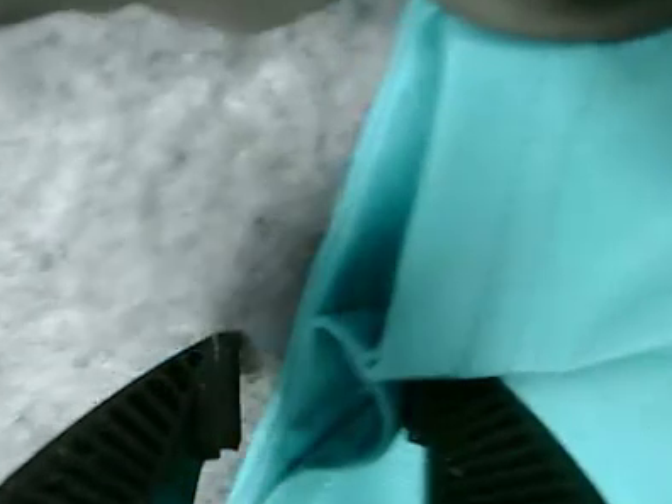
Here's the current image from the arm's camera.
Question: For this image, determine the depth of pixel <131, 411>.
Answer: 0.103 m

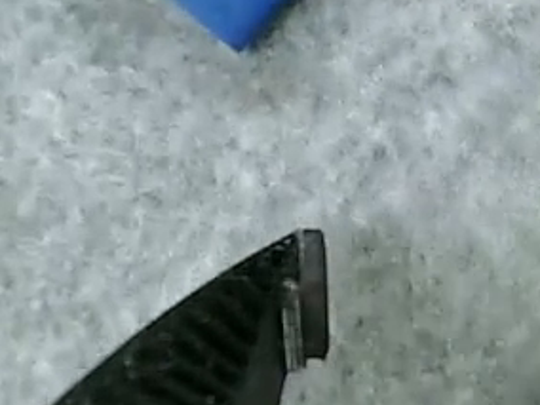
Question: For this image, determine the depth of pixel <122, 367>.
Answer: 0.102 m

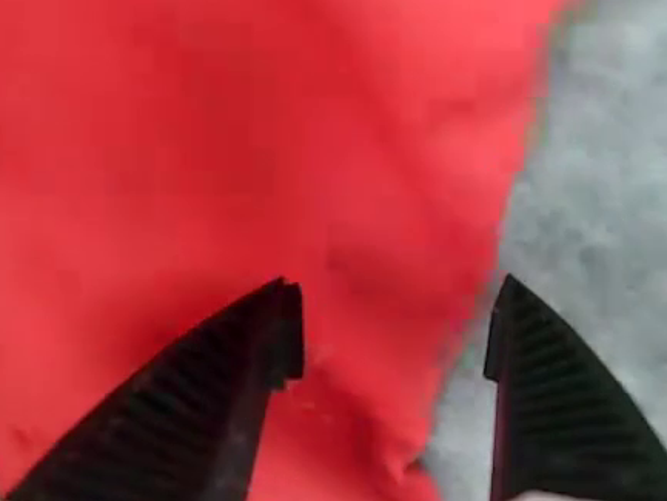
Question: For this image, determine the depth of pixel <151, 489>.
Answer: 0.087 m

